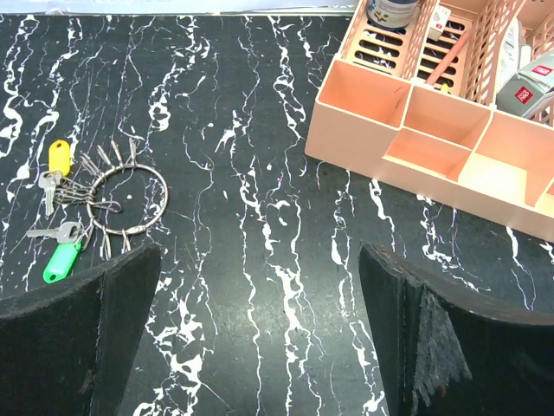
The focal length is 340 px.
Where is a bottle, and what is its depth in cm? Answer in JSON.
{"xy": [393, 15], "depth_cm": 46.3}
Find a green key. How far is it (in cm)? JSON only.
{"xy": [58, 268], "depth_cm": 32.2}
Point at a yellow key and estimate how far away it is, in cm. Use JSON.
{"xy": [58, 152], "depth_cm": 37.6}
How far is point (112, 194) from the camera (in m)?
0.362
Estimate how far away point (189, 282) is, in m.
0.330
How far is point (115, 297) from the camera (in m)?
0.107
